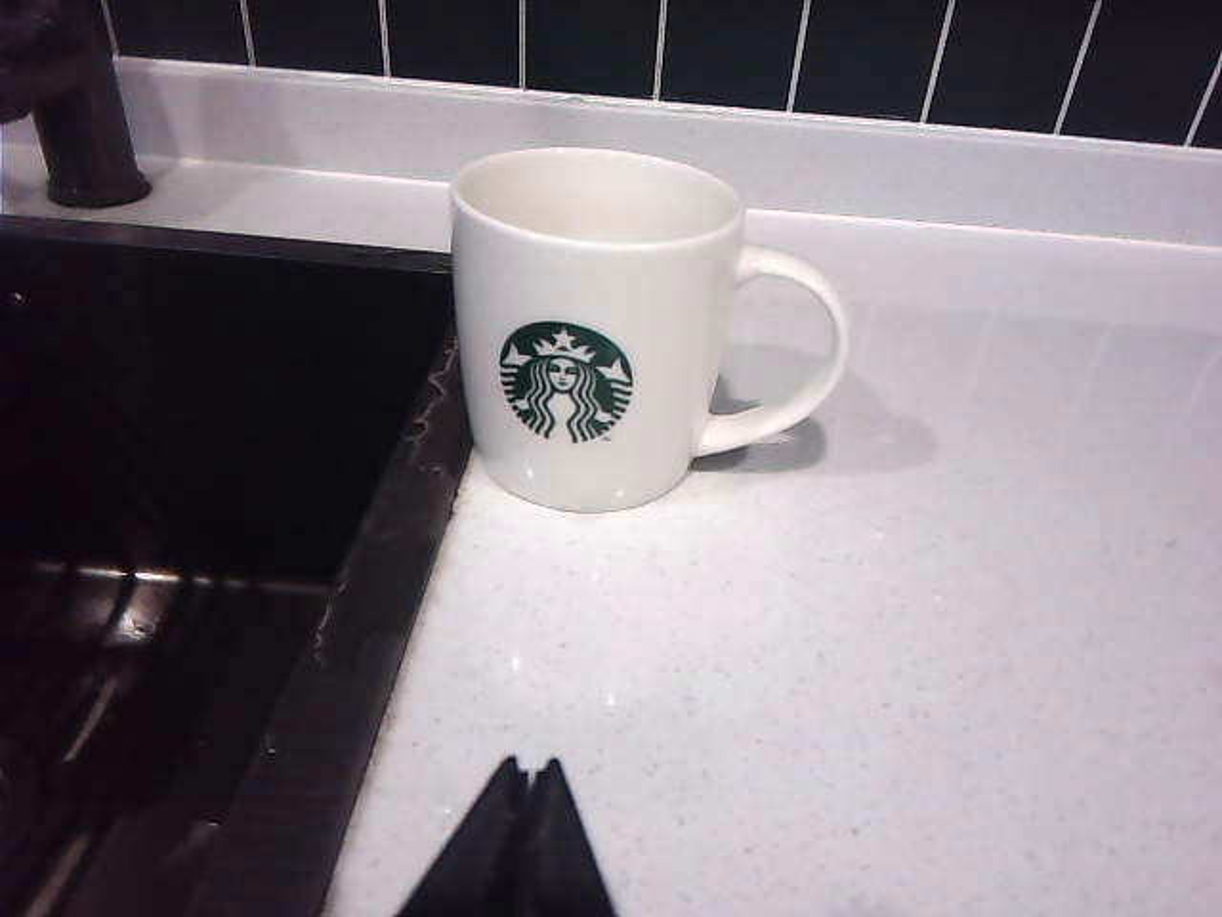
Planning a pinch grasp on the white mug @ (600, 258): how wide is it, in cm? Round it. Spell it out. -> Twelve centimetres.
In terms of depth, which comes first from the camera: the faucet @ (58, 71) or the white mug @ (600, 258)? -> The white mug.
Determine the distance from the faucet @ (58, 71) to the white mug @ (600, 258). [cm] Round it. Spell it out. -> Thirty-four centimetres.
